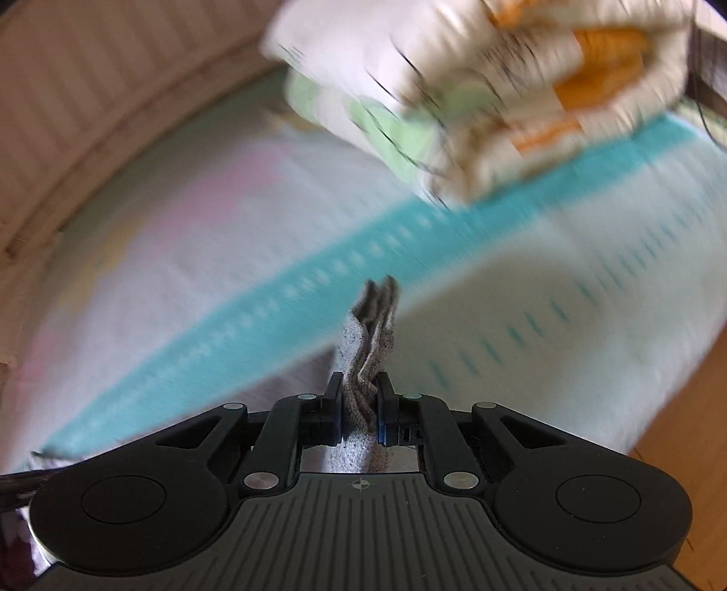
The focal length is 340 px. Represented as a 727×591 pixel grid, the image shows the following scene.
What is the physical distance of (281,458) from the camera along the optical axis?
0.07 metres

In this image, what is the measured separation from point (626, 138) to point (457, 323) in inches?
12.97

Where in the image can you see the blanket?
[227, 254]

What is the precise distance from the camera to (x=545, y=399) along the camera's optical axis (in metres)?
0.20

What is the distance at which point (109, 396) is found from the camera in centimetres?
34.3

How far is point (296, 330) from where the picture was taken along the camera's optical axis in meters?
0.29

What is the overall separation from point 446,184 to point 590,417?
224 millimetres

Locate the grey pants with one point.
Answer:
[370,345]

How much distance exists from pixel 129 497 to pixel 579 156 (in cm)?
42.2

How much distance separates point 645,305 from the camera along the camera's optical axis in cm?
19.9

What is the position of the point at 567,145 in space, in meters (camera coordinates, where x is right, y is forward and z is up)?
(0.209, 0.281, 0.175)

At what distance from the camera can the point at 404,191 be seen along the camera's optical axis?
35.2 centimetres

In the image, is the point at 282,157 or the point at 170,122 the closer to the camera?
the point at 282,157

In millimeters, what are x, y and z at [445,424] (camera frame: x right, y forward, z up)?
(20, 81, -28)

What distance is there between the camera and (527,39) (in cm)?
19.5

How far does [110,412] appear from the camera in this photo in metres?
0.32

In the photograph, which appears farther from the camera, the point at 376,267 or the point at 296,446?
the point at 376,267

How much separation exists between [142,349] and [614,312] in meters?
0.50

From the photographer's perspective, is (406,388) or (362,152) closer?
(406,388)
